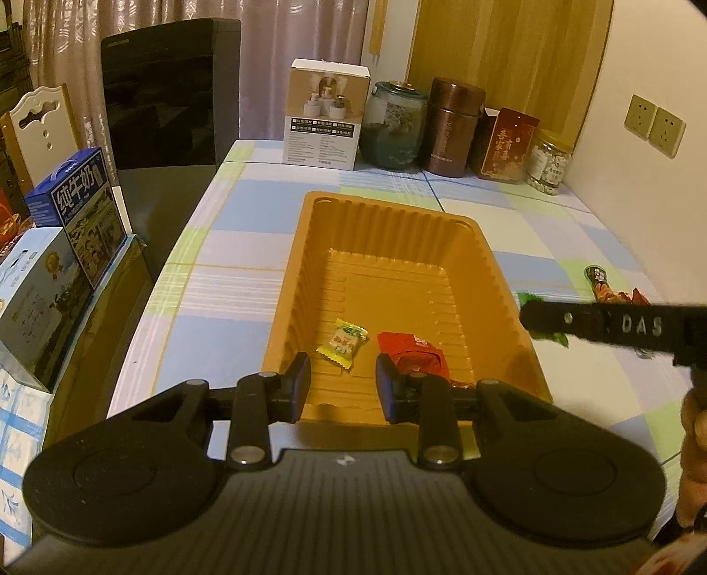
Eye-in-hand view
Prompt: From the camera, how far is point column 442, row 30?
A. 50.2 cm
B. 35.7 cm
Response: A

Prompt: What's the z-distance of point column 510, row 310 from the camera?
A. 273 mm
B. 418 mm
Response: A

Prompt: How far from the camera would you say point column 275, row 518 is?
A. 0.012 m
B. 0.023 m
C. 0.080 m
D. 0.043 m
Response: D

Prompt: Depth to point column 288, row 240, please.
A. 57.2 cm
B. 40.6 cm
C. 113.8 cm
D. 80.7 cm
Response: B

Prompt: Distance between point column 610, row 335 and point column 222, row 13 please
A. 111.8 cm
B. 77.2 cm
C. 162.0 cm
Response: C

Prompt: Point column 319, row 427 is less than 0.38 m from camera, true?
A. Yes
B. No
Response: A

